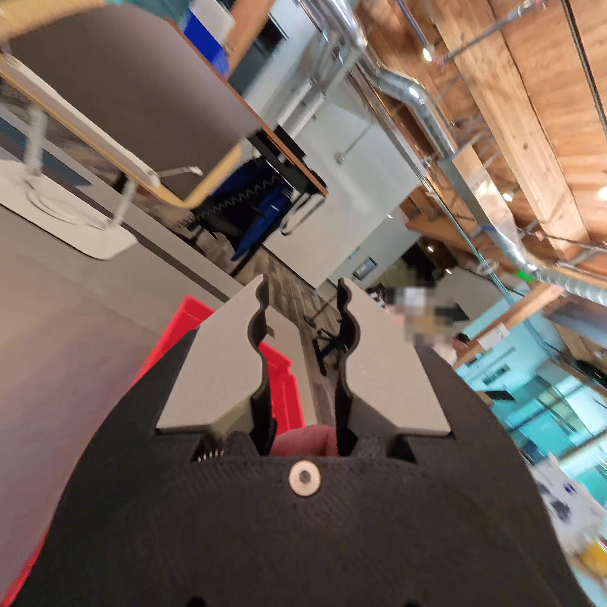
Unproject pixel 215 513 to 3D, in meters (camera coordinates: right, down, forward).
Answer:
(-0.015, 0.037, 0.045)

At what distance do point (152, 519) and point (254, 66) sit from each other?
4.531 metres

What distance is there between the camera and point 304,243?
16.153 ft

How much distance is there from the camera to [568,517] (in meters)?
1.037

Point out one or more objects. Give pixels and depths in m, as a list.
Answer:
- silver ceiling duct (481,184): 3.192 m

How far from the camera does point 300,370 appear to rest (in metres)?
0.702

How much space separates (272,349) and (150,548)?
40.1 cm

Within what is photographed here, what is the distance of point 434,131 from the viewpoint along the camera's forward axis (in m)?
2.983

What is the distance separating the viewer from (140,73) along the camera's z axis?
1.487ft

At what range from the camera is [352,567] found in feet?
0.130

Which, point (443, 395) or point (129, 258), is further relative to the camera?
point (129, 258)

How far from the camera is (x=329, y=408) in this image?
2189mm

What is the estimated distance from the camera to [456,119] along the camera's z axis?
3674 millimetres

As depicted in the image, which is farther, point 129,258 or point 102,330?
point 129,258

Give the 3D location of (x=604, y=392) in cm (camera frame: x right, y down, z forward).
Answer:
(579.7, 171.9, 490.2)

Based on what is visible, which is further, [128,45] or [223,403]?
[128,45]

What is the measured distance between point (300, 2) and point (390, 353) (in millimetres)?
4581

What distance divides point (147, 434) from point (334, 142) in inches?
199.99
